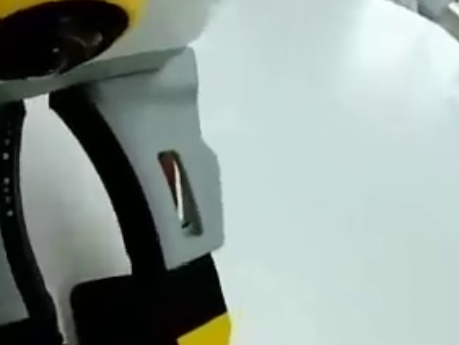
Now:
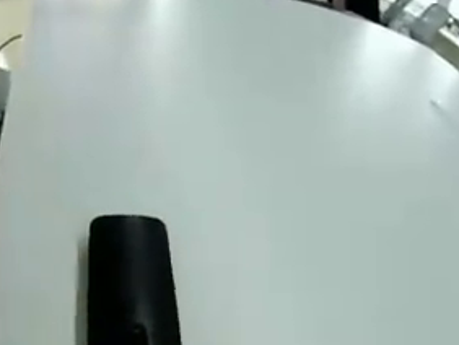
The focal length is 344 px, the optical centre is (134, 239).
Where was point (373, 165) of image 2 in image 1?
[384, 165]
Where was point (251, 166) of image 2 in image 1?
[263, 171]
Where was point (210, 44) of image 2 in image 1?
[216, 21]
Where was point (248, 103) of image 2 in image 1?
[259, 94]
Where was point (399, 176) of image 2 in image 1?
[409, 178]
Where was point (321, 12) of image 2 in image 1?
out of view
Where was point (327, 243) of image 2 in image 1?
[337, 258]
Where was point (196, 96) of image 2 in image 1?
[204, 86]
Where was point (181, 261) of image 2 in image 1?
hidden
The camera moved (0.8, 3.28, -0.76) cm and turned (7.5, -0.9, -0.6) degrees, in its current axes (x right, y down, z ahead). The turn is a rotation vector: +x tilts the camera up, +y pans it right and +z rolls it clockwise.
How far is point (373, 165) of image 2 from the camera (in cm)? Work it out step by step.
Same point in image 1: (384, 165)
Lens distortion: too large to triangulate
Depth ≈ 22.7 cm
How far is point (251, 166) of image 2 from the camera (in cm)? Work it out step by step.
Same point in image 1: (263, 171)
Lens distortion: too large to triangulate
Depth ≈ 21.3 cm
